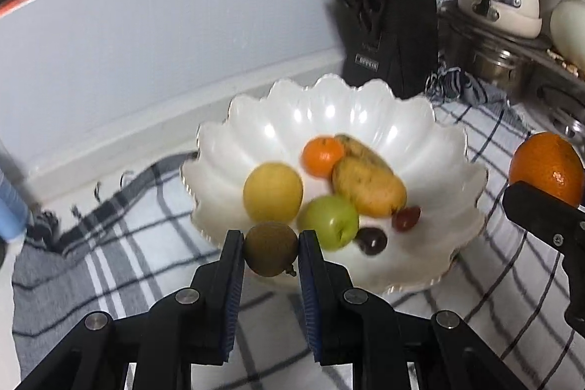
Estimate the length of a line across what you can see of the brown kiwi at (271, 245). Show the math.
Physical size ≈ 2.2 cm
Endpoints: (271, 222), (271, 277)
Apparent size = 277 − 222 = 55 px
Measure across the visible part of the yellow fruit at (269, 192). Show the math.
Physical size ≈ 5.3 cm
Endpoints: (242, 192), (303, 193)
Apparent size = √((303 − 242)² + (193 − 192)²) = 61 px
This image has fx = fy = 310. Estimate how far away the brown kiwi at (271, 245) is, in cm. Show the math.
Distance = focal length × physical size / apparent size = 310 × 2.2 / 55 = 12.4 cm
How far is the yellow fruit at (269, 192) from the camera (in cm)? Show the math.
Distance = focal length × physical size / apparent size = 310 × 5.3 / 61 = 26.9 cm
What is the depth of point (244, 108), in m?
0.348
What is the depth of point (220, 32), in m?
0.364
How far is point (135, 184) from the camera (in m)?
0.326
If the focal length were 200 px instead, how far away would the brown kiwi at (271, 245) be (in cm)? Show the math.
Distance = focal length × physical size / apparent size = 200 × 2.2 / 55 = 8.0 cm
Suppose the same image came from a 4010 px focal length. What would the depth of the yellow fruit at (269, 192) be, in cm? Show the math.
Distance = focal length × physical size / apparent size = 4010 × 5.3 / 61 = 348.4 cm
